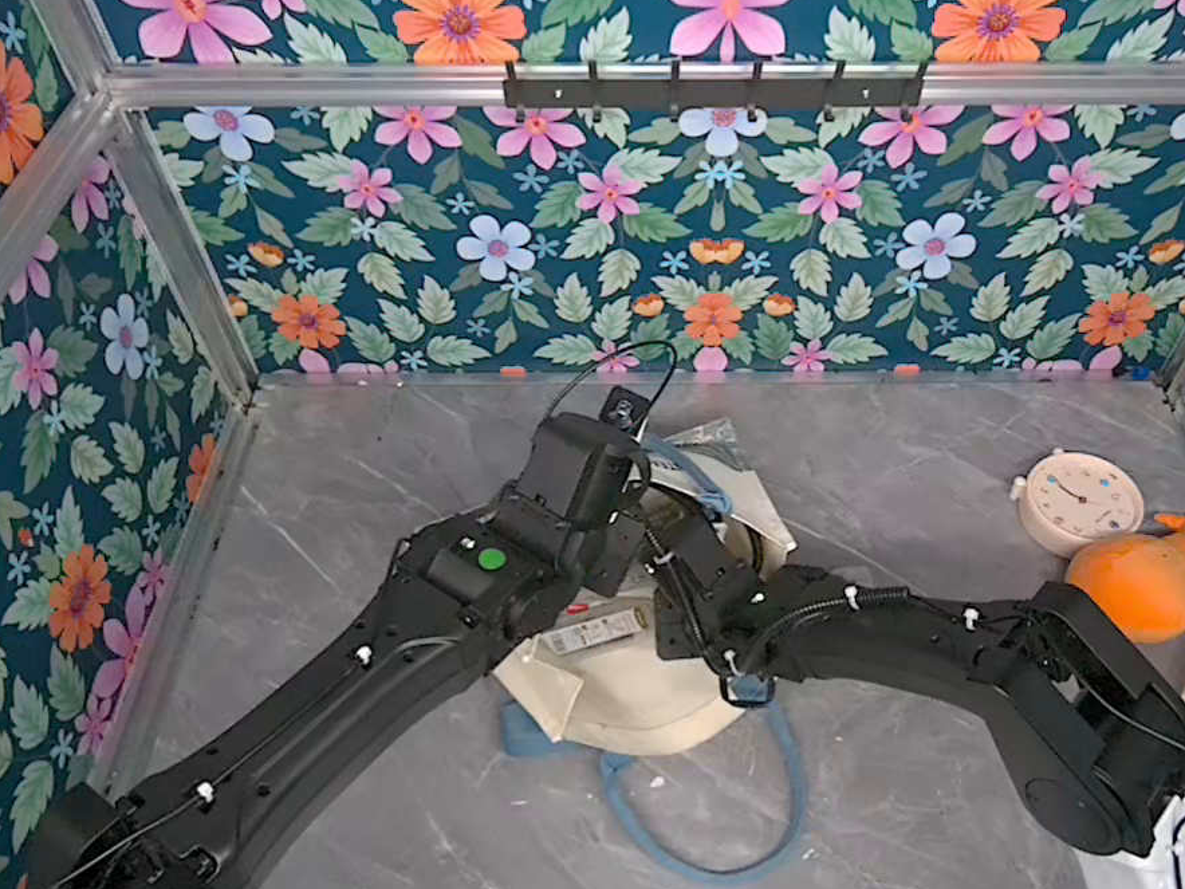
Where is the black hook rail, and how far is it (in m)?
(595, 95), 0.940 m
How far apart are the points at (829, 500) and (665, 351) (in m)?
0.291
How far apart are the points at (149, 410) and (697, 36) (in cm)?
71.3
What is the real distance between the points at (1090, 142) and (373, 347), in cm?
85.7
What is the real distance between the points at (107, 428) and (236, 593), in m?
0.214
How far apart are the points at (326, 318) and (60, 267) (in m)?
0.321
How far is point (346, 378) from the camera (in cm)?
126.5
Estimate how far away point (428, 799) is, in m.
0.910
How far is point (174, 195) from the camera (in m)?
1.063
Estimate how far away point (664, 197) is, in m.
1.077
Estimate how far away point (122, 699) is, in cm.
102.6
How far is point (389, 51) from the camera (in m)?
0.939
